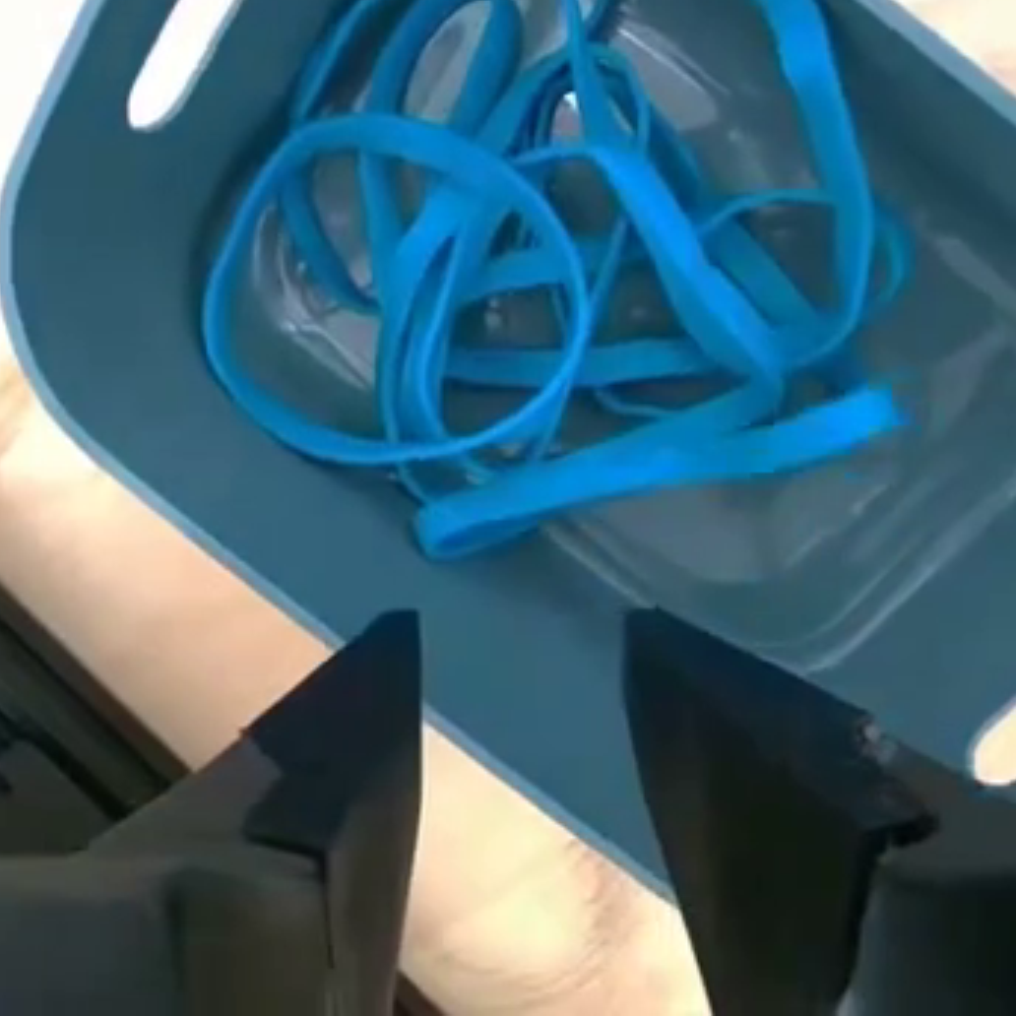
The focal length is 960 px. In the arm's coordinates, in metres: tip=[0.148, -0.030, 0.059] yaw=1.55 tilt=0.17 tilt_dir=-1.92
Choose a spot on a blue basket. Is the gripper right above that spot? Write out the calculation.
Blue basket: pixel (364, 547)
Going straight down, the gripper lands at: (539, 532)
Error right in the image ≈ -0.026 m
Error up in the image ≈ -0.001 m
Image right, in the arm's axes = (cos(yaw), sin(yaw)) = (cos(1.55), sin(1.55)) = (0.021, 1.000)
Image up, in the arm's axes = (-sin(yaw), cos(yaw)) = (-1.000, 0.021)
Move = error right * image right + error up * image up = -0.026 * (0.021, 1.000) + (-0.001) * (-1.000, 0.021) = (0.000, -0.026) m
Target = tip + move = (0.148, -0.030) + (0.000, -0.026) = (0.148, -0.056) m
Length of the move = sqrt(0.000^2 + (-0.026)^2) = 0.026 m
Lined up (within 0.02 m)? 0.026 >= 0.02, so no
